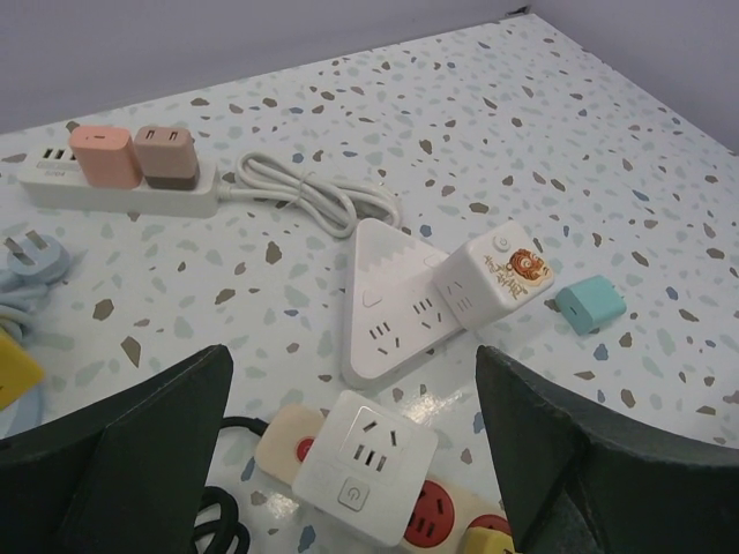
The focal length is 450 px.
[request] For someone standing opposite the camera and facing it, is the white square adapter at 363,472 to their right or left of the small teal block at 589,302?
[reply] Right.
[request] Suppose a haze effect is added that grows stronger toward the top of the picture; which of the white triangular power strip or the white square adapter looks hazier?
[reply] The white triangular power strip.
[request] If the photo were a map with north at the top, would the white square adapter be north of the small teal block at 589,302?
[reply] No.
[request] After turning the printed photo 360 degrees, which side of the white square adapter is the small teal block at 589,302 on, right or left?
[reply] Right.
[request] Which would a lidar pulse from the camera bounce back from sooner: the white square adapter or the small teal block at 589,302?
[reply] The white square adapter.
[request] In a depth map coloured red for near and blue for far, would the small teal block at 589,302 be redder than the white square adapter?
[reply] No.
